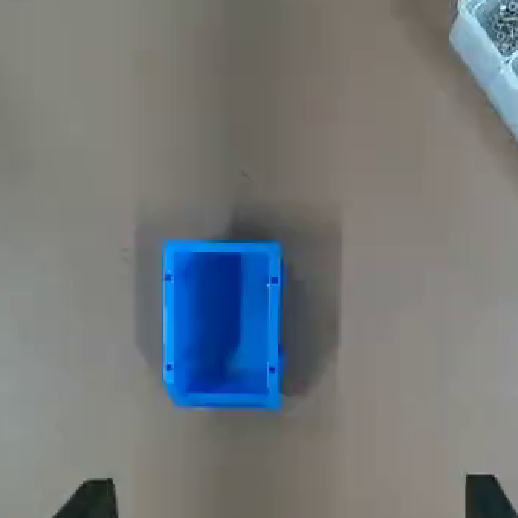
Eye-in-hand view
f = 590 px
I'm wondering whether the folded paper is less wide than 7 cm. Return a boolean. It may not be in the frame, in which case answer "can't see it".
can't see it
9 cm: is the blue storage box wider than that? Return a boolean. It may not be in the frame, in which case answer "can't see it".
true
